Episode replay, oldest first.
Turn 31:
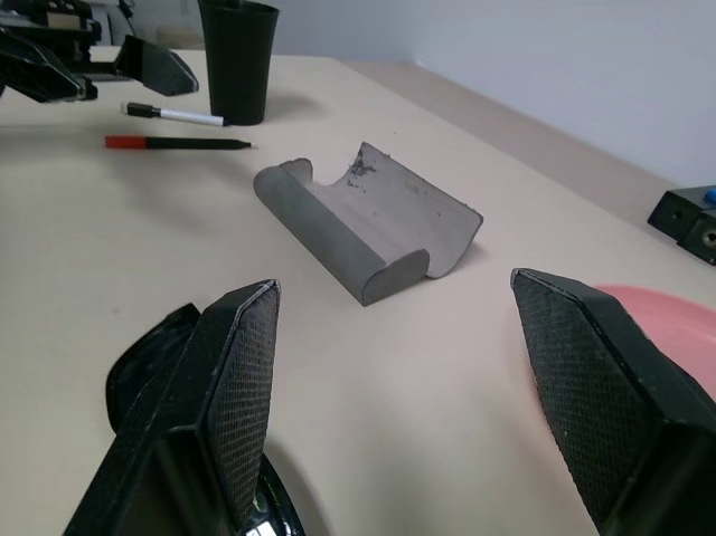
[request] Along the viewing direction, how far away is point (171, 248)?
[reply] 304 mm.
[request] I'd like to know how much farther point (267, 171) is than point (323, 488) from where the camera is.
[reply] 157 mm.
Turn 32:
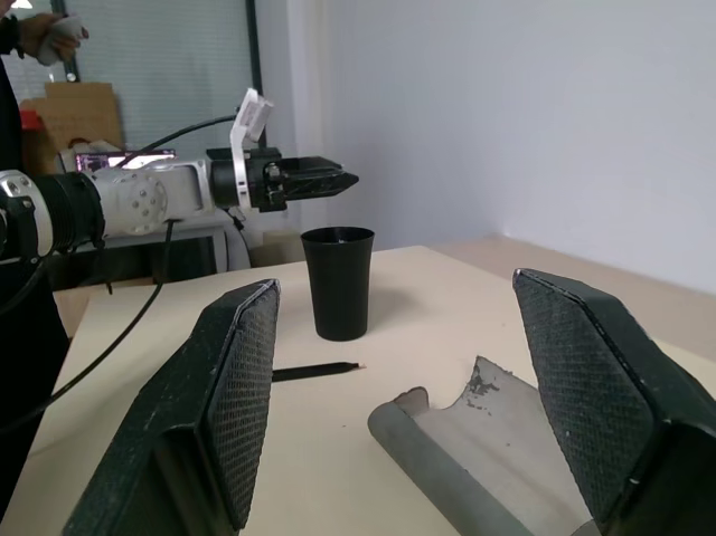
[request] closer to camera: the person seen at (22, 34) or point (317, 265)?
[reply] Point (317, 265).
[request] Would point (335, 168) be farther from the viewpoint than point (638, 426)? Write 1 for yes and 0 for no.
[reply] 1
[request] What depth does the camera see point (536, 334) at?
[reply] 92 mm.
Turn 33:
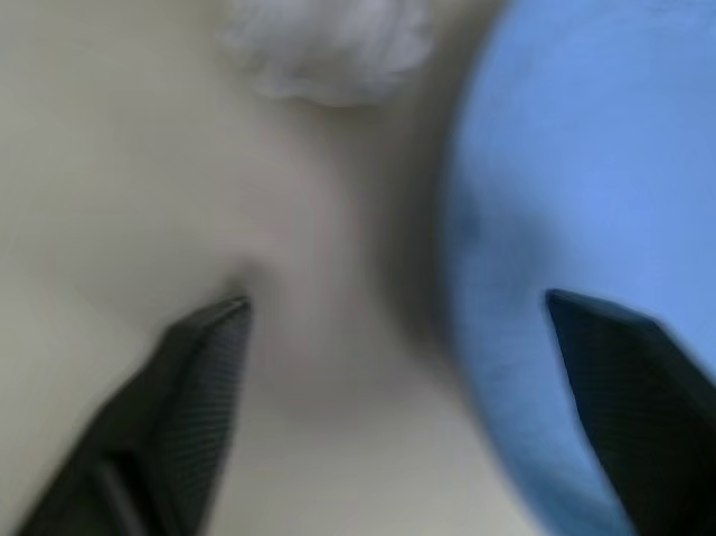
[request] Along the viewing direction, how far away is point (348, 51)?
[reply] 102 mm.
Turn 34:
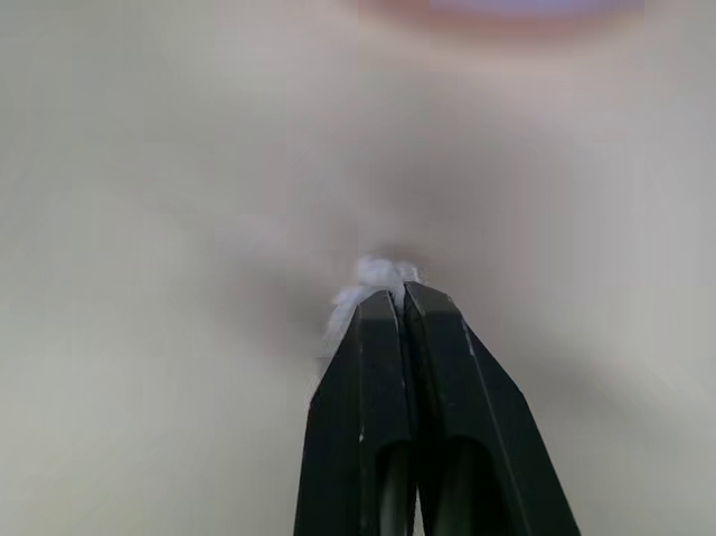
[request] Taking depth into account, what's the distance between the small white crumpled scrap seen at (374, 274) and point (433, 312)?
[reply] 45 mm.
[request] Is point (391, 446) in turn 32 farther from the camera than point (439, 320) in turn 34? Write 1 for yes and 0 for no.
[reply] 1
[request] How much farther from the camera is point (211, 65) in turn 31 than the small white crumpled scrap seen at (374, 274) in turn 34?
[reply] 323 mm.
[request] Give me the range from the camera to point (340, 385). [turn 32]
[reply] 409 mm.
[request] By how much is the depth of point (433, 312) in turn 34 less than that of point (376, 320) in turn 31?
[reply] 205 mm.
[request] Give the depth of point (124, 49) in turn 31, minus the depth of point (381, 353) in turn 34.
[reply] 241 mm.
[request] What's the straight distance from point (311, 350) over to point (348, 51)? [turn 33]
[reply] 73 mm.
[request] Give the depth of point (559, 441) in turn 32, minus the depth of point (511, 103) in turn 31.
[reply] -658 mm.
